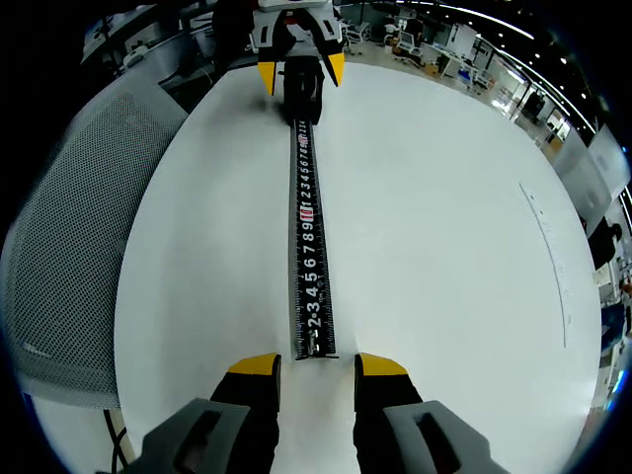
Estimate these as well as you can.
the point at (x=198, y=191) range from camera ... 6.9in
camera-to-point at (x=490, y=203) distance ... 7.5in
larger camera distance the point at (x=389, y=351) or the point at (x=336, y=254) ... the point at (x=336, y=254)
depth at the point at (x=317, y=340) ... 4.9in
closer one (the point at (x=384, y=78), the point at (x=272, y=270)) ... the point at (x=272, y=270)
